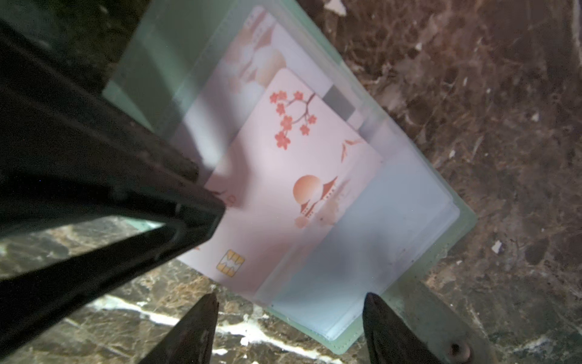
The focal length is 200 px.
The separation between the fingertips and the pink blossom-printed credit card at column 298, row 166 measures 0.060 metres.
